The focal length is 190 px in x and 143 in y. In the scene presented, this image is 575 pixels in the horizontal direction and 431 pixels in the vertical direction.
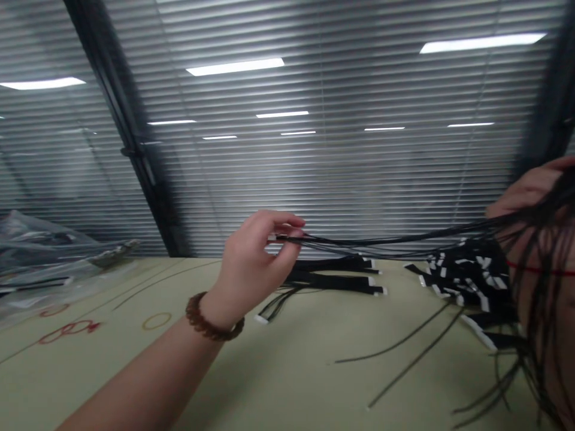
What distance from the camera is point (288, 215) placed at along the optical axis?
0.181m

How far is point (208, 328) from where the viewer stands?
16.6cm

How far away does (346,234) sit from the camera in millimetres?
675

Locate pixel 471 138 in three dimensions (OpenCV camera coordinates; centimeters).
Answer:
(46.3, -26.0, 42.0)

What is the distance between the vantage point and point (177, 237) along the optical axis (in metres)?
0.701

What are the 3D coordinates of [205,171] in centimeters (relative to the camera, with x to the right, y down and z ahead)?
(-24.9, -18.1, 64.0)

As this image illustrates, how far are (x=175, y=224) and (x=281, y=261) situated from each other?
2.054 feet

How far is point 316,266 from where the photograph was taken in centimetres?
51.4

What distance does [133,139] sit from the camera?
1.938ft

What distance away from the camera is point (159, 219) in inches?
26.87

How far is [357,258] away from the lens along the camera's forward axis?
53.4 centimetres

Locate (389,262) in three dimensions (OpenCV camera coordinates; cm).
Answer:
(29.4, 18.2, 50.5)

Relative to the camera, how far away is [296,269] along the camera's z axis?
0.512 metres
